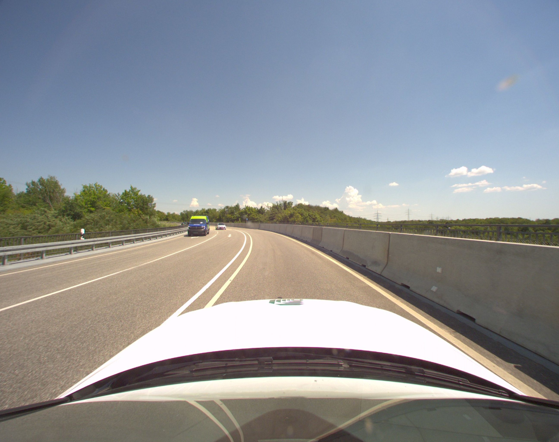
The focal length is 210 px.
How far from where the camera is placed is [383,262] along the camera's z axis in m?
5.69

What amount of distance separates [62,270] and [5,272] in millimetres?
1589

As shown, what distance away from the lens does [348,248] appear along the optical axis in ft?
27.4

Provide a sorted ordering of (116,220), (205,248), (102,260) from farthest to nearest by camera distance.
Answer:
(116,220)
(205,248)
(102,260)

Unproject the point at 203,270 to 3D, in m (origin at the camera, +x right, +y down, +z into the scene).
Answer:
(-2.59, 1.62, 6.77)

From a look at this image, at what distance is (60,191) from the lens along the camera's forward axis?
209 ft

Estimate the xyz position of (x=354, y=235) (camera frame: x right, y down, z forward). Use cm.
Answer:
(268, 61, 796)

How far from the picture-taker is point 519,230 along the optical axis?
515cm

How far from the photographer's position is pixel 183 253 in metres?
10.9

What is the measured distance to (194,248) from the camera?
41.6 feet

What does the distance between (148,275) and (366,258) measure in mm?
6748

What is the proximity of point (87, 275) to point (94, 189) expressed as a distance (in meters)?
64.7

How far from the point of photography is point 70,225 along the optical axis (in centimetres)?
4483

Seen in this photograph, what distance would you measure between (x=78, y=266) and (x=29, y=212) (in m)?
70.1

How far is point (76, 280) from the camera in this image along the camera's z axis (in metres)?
5.90

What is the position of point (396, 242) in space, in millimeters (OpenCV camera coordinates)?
(2816, 569, 5190)

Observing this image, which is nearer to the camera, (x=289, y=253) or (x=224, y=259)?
(x=224, y=259)

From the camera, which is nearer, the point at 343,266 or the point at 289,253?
the point at 343,266

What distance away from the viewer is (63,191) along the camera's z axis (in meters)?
66.8

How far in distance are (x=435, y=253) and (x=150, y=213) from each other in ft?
187

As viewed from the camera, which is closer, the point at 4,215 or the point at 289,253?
the point at 289,253

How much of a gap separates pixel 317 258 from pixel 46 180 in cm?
9479

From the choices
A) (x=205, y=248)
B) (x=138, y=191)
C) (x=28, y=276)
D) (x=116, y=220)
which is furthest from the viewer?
(x=138, y=191)
